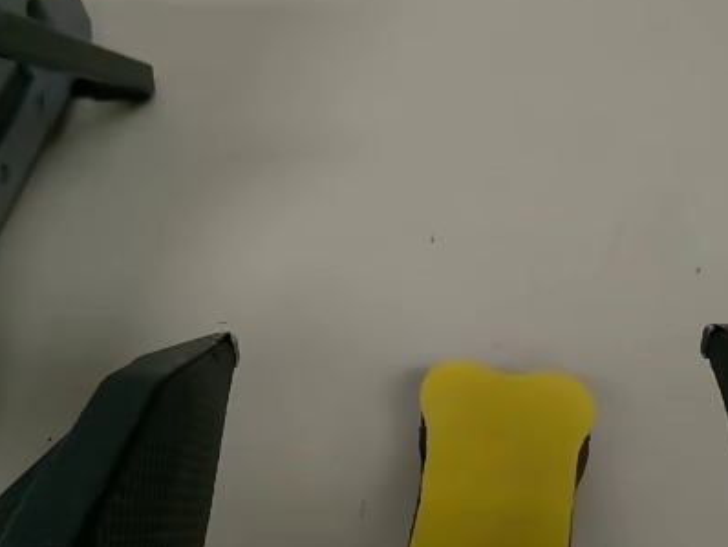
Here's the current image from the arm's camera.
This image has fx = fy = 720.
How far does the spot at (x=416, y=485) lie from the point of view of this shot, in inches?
around 6.4 inches
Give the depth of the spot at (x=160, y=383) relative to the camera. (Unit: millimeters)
around 77 millimeters
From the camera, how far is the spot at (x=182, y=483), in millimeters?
around 81 millimeters
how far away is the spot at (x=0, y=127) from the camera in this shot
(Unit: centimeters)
around 19.4 centimeters
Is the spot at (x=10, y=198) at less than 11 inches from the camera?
yes
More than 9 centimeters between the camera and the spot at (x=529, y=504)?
yes
